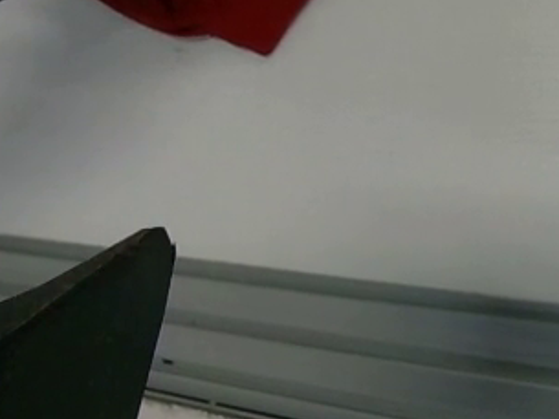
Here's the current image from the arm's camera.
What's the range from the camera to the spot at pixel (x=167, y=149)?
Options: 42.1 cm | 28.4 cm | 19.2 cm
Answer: 42.1 cm
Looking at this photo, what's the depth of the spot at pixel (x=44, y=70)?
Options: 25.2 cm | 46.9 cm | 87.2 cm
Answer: 46.9 cm
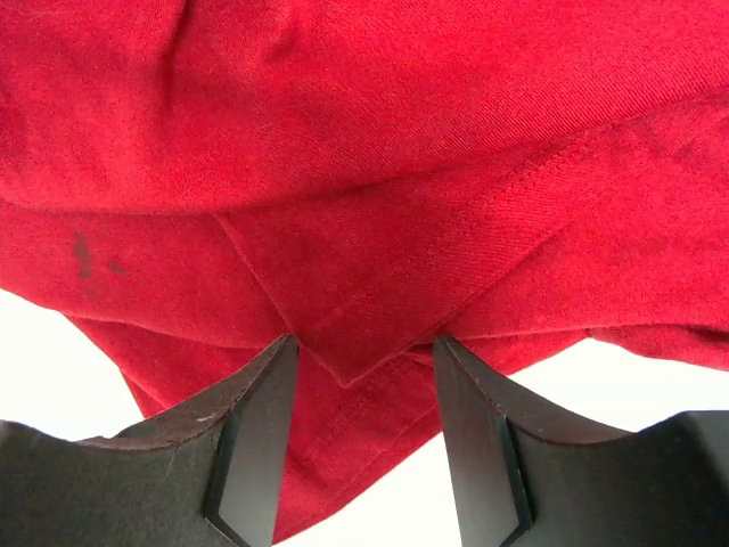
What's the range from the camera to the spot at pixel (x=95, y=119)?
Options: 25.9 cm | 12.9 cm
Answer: 12.9 cm
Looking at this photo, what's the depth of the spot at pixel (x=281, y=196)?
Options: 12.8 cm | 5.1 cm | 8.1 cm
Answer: 12.8 cm
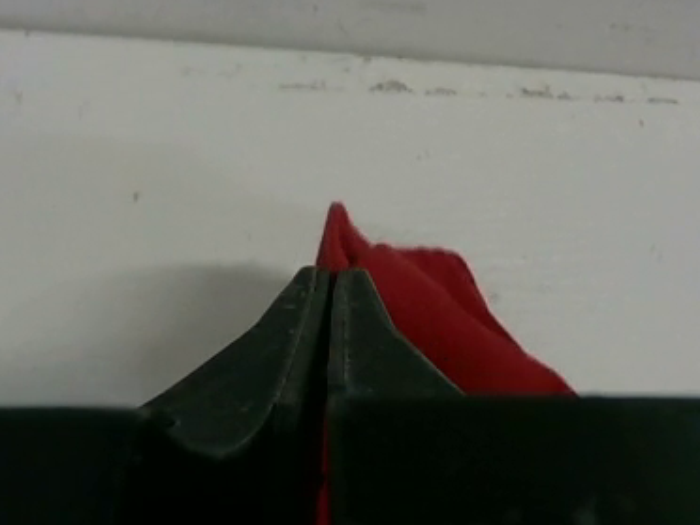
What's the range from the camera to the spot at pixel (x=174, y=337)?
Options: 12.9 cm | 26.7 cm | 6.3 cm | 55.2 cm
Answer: 26.7 cm
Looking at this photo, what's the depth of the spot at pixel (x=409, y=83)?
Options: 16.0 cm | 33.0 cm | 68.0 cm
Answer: 33.0 cm
